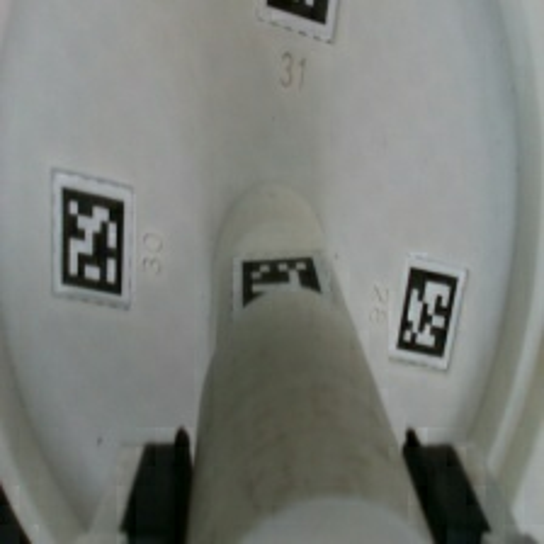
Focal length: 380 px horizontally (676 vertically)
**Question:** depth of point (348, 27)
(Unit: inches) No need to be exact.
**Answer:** 5

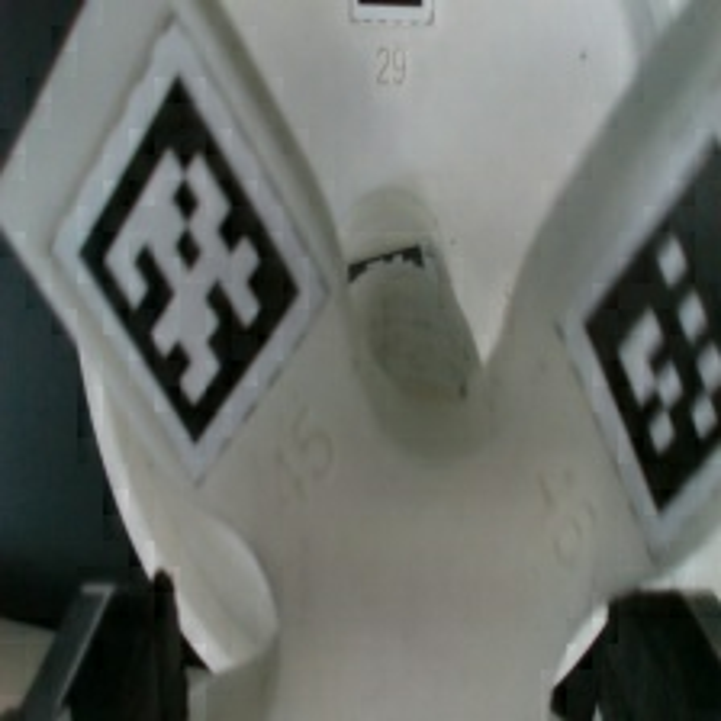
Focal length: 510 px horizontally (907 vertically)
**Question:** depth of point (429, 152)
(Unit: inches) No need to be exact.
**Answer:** 7

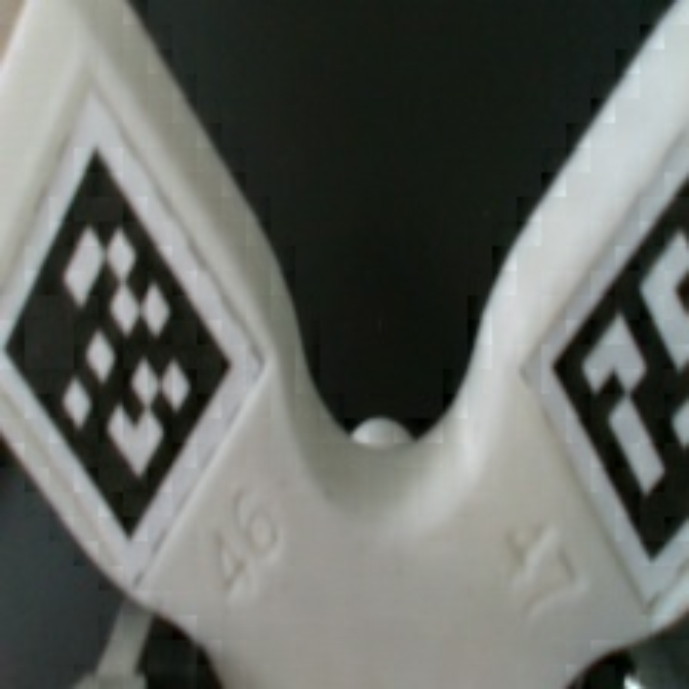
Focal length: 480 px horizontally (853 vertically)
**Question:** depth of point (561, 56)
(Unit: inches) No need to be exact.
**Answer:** 5

